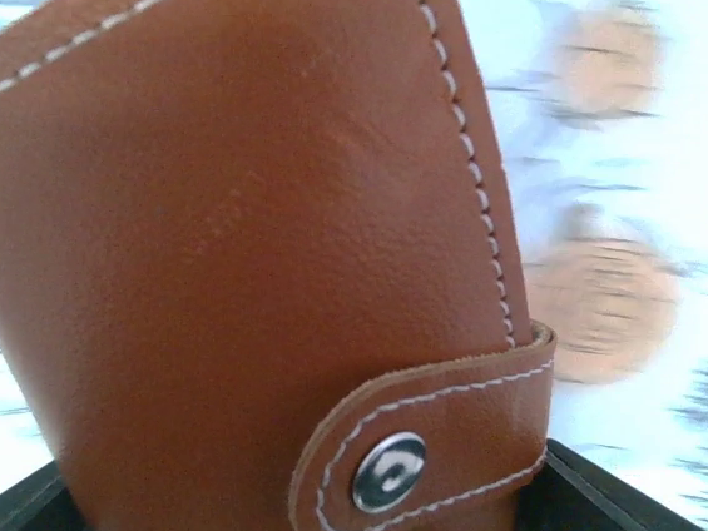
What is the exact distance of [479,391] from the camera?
2.69 inches

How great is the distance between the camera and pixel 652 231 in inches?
3.60

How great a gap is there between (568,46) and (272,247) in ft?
0.193

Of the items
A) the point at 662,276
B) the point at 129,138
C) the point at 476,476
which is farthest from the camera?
the point at 662,276

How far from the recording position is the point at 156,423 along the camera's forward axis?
0.060 m

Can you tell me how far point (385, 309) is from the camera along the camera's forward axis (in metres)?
0.061

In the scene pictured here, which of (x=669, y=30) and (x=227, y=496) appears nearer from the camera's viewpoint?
(x=227, y=496)

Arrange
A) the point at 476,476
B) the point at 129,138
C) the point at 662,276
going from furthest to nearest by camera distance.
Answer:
the point at 662,276
the point at 476,476
the point at 129,138

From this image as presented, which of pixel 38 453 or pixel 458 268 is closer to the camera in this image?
pixel 458 268

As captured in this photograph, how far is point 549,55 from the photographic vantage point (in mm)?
84

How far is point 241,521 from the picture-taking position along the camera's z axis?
2.56 inches

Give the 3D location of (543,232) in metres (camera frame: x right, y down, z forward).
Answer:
(0.031, -0.005, 0.090)

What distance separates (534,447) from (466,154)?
1.76 inches

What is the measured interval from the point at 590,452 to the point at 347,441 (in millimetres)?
60

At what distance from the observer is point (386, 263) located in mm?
60

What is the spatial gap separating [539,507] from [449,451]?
28mm

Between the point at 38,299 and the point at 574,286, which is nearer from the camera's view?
the point at 38,299

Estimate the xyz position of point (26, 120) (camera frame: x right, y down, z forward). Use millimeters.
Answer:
(-31, -14, 49)

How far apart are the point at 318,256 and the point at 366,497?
1.19 inches

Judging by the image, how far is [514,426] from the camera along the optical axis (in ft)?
0.243

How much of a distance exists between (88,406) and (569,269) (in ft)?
0.248

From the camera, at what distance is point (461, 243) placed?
63 mm

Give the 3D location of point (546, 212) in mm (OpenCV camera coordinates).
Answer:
(31, -9, 90)
